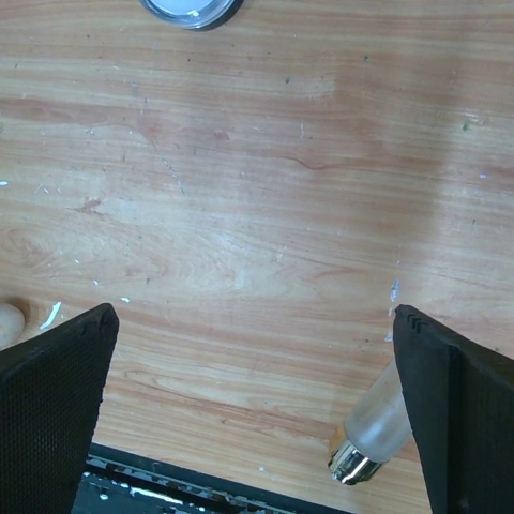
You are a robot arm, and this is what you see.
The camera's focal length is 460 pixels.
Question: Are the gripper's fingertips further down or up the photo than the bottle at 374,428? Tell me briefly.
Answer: The gripper's fingertips are further up in the photo.

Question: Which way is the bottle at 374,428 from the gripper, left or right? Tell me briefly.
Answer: Right!

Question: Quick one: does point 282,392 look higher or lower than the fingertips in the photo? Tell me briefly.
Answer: In the photo, point 282,392 appears lower than the fingertips.

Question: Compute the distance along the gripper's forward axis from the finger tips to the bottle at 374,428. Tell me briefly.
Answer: 0.018 m from the fingertips.

